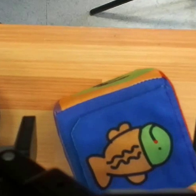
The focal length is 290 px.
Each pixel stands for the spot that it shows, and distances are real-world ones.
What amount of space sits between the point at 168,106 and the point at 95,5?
0.710 m

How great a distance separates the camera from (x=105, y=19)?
2.826 ft

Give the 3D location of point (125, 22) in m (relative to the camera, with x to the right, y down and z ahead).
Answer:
(0.079, -0.221, 0.867)

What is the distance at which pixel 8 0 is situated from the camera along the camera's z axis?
824 millimetres

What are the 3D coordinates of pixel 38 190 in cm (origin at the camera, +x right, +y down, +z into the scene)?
(-1.8, 2.8, 8.9)

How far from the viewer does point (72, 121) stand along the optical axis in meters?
0.201

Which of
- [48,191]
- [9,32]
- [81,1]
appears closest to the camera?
[48,191]

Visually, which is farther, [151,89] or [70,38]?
[70,38]

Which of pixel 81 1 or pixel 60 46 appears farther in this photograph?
pixel 81 1

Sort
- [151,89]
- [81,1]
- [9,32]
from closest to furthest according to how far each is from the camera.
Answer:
[151,89]
[9,32]
[81,1]

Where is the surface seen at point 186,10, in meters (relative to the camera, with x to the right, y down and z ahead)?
(0.255, -0.256, 0.880)

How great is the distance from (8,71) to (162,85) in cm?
14.6

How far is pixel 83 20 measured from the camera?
85.2 centimetres

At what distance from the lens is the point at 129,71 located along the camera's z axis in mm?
275

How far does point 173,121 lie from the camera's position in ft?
0.652

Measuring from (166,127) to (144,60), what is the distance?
9.4cm

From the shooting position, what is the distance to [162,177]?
20.0 cm

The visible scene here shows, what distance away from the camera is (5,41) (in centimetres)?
26.7

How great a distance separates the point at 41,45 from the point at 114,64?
0.232 feet

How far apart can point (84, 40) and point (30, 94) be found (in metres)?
0.072

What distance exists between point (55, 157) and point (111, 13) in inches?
26.19

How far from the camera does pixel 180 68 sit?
27.8 centimetres

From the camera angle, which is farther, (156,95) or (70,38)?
(70,38)
